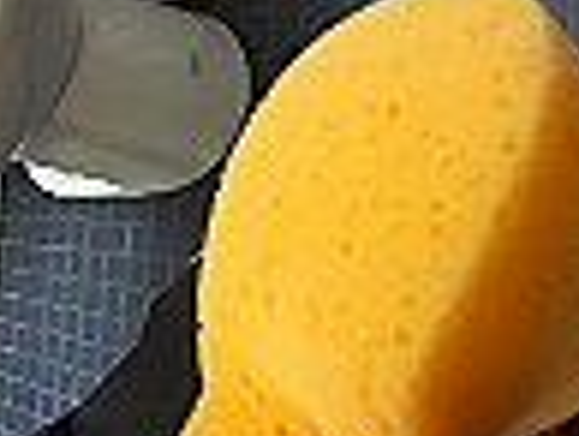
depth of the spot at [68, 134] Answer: 60.8 centimeters
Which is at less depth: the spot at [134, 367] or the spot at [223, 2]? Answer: the spot at [134, 367]
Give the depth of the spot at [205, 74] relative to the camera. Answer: 67.6 centimeters
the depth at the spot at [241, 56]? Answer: 72.3 centimeters
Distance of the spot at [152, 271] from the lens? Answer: 82.1 centimeters
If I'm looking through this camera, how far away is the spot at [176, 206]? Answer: 80.2 centimeters
